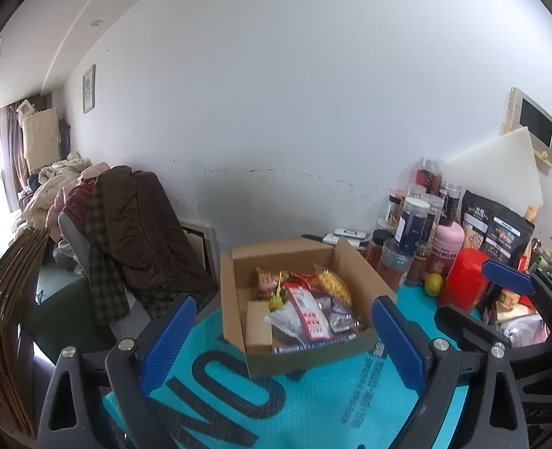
[INFO] the snack box seen at x=297, y=300 range from camera (meters): 0.402
[INFO] the surface at x=356, y=389 camera depth (meters): 0.285
[INFO] more distant of the worktop seen at x=320, y=401 / the surface at x=342, y=171: surface at x=342, y=171
[INFO] distance from camera to the surface at x=267, y=333 (meters): 0.359
[INFO] camera depth of the surface at x=397, y=403 (meters): 0.245
[INFO] the surface at x=349, y=232 distance from lens (meters): 0.674
[INFO] the surface at x=97, y=204 distance from viewpoint (meters): 0.586
[INFO] straight-line distance the snack box seen at x=297, y=300 to the worktop seen at x=320, y=401 (meters): 0.188
